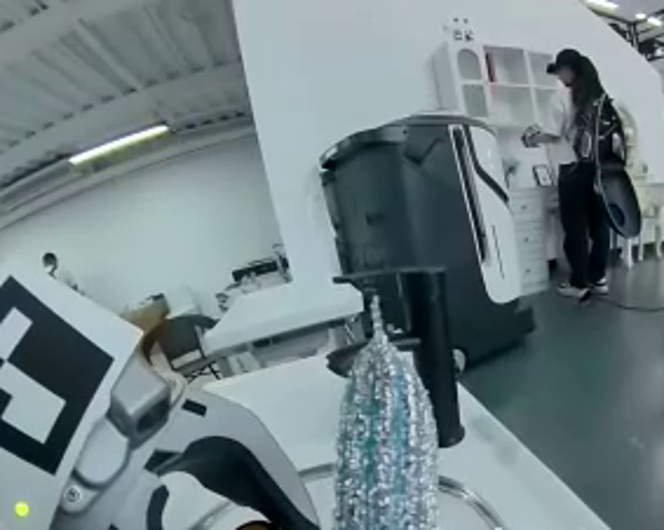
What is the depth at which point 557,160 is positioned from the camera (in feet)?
9.366

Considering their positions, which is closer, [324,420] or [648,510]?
[324,420]

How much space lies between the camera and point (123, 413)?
132 mm

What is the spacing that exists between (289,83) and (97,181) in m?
3.971

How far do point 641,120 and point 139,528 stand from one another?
479.7cm

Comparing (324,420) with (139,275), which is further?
(139,275)

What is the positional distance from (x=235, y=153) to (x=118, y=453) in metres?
5.068

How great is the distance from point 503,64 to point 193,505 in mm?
3422

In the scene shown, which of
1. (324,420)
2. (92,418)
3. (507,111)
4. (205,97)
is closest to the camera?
(92,418)

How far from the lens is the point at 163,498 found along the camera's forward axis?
14.1 cm

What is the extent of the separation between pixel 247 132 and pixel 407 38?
277.5 centimetres

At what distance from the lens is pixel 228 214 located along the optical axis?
481.8 cm

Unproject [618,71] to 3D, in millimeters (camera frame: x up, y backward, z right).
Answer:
(2255, -2914, 2809)

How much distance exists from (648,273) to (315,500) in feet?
11.587

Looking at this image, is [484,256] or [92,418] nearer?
[92,418]

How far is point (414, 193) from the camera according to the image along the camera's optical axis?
1.375 m

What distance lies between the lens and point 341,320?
1.127 m

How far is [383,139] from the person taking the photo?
1.394 metres

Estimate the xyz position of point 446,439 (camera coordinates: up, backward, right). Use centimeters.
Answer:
(-17.3, -30.8, 11.3)

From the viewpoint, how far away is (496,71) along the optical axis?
2663 mm

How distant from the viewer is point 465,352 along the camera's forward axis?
1.448 metres

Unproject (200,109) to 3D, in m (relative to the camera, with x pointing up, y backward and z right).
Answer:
(1.899, -4.270, -1.585)

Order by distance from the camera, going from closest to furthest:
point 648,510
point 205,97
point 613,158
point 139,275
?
point 648,510 < point 613,158 < point 205,97 < point 139,275
